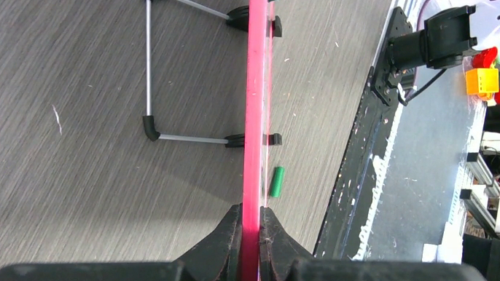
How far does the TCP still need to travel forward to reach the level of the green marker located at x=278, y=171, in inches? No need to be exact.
8
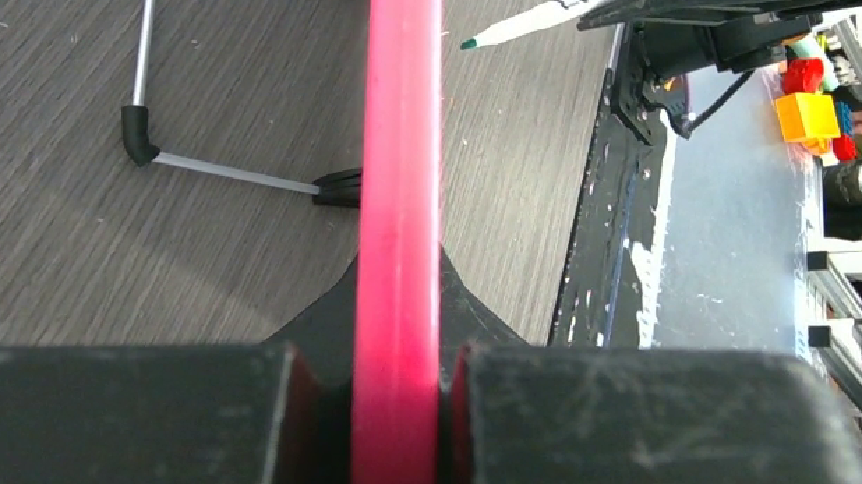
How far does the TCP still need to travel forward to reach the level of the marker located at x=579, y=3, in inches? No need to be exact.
5
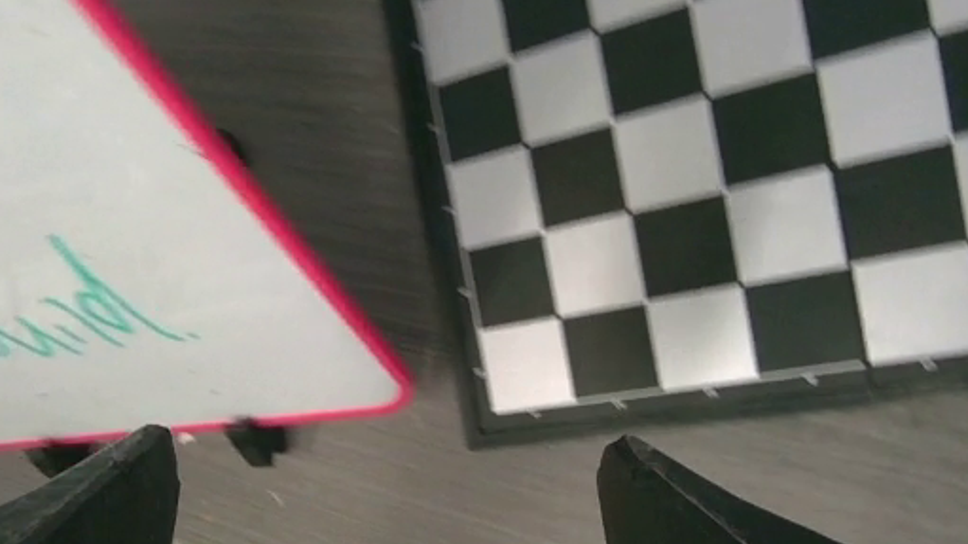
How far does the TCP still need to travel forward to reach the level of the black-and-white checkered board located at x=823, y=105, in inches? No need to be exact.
7
